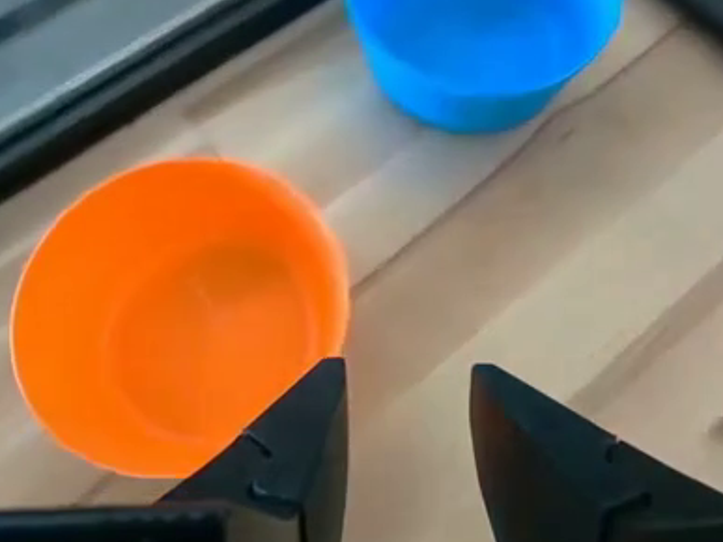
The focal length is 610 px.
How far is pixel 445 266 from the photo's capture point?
26.8 cm

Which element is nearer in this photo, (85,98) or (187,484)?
(187,484)

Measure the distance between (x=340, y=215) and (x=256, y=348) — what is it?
71 millimetres

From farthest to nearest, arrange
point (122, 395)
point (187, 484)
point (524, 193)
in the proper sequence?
point (524, 193)
point (122, 395)
point (187, 484)

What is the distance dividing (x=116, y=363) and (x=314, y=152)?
0.13 metres

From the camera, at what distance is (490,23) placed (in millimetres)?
316

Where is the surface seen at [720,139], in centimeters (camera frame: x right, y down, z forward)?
(17.2, -6.3, 29.0)

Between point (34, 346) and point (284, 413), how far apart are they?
0.17 metres

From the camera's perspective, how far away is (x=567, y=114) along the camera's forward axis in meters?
0.30

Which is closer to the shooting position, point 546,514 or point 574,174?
point 546,514

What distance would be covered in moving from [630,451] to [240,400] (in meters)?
0.19

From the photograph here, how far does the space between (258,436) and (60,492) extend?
0.20 m

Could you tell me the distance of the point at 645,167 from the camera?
0.935 feet

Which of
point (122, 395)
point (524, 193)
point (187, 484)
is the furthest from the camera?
point (524, 193)

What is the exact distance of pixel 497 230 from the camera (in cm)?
27.4

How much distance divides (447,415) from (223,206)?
126 mm

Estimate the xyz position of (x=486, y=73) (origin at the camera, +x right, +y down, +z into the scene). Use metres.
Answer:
(0.062, -0.098, 0.303)

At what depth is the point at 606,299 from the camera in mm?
261

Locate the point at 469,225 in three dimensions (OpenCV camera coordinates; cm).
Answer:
(4.9, -2.1, 27.5)

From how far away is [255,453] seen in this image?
0.233 feet

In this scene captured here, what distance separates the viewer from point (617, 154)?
0.29 m

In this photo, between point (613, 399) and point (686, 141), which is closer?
point (613, 399)

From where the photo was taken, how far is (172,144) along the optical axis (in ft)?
0.96
